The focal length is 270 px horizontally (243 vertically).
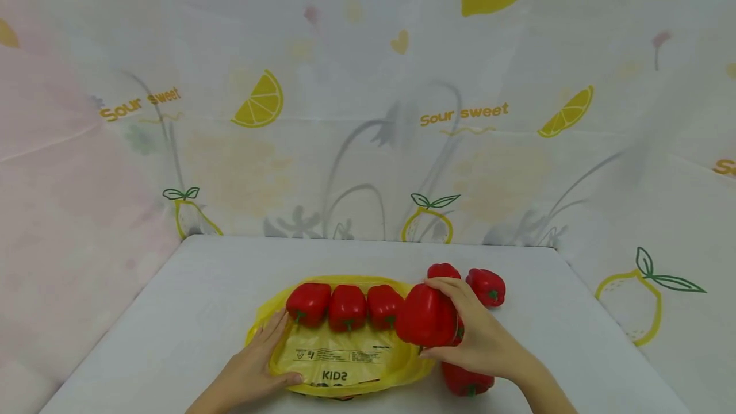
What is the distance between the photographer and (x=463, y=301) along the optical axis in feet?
1.096

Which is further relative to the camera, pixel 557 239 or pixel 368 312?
pixel 557 239

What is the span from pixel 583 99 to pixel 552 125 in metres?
0.068

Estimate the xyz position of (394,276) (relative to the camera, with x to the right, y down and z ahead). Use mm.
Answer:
(44, 178, 624)

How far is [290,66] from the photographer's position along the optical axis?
17.90 inches

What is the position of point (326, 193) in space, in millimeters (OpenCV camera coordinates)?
(-112, -35, 622)

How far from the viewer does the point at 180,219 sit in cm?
67.2

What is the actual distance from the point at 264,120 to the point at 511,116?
46.5 cm

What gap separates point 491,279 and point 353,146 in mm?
414

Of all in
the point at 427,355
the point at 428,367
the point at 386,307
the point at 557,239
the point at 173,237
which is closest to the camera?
the point at 427,355

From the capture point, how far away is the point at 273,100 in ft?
1.596

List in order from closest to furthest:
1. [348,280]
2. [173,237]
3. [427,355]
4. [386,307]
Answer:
1. [427,355]
2. [386,307]
3. [348,280]
4. [173,237]

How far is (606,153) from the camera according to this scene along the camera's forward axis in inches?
21.62

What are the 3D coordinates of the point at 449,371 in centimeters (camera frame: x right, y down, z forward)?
(11.5, 28.1, 41.6)

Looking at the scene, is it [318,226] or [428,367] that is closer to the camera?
[428,367]

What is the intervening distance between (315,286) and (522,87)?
549mm

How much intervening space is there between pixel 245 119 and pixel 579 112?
633mm

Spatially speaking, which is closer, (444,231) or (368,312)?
(368,312)

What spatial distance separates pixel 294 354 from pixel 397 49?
0.589 m

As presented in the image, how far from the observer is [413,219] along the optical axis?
2.214 feet

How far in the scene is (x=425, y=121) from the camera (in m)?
0.521

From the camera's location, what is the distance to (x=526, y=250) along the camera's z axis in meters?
0.712

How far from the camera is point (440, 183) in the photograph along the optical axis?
2.019 feet
